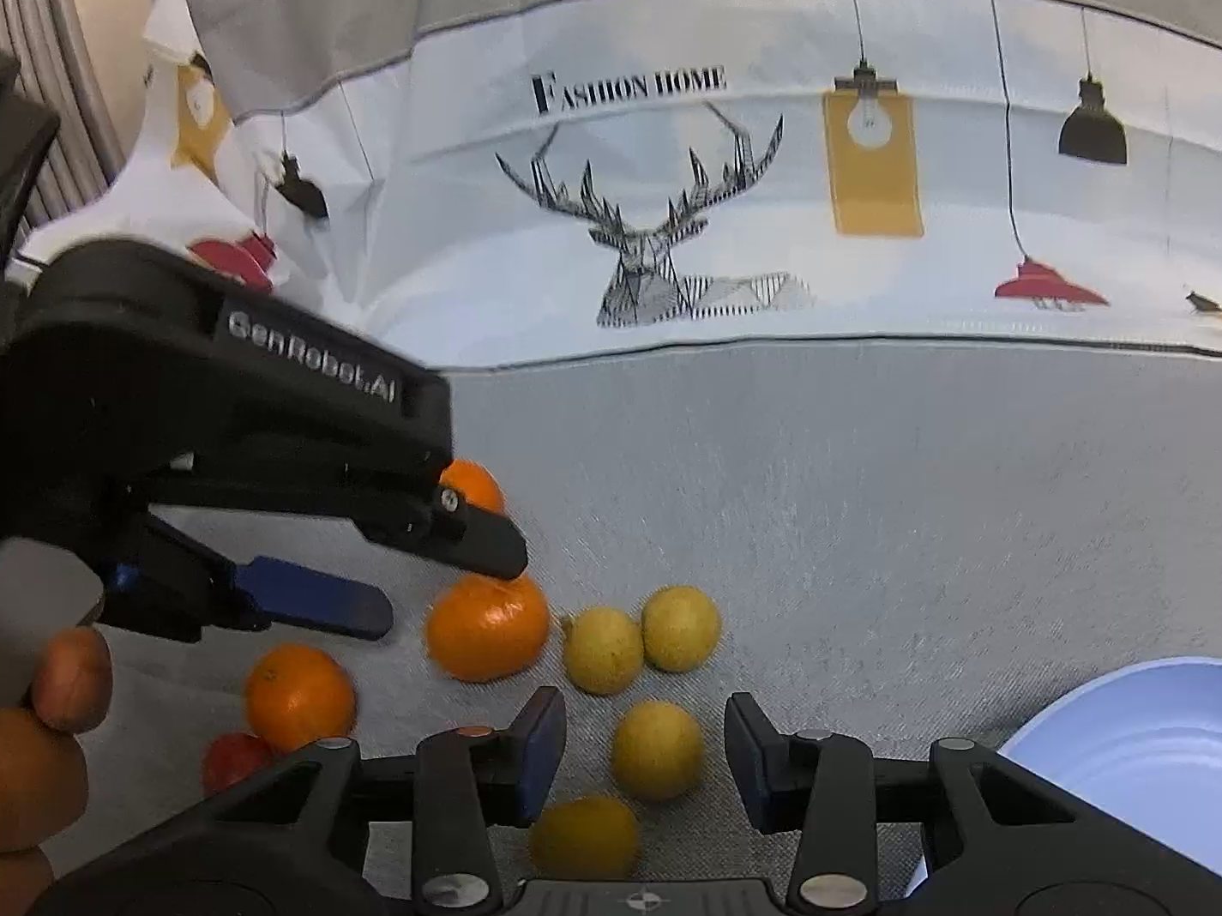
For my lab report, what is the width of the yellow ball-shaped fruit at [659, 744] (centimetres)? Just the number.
2.5

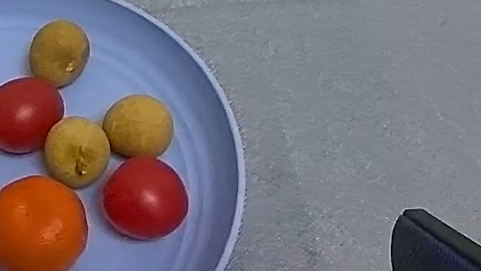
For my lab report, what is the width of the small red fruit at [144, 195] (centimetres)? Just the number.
3.1

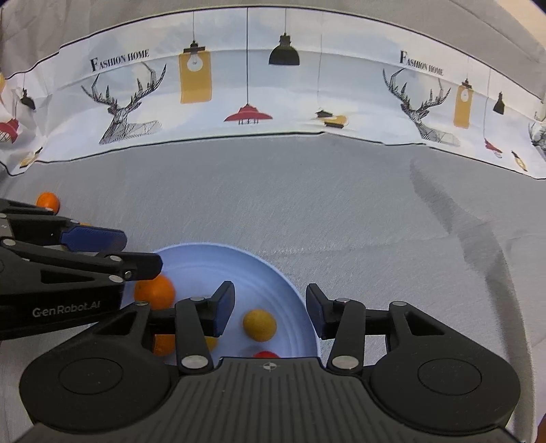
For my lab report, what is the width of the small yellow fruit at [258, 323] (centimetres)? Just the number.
2.9

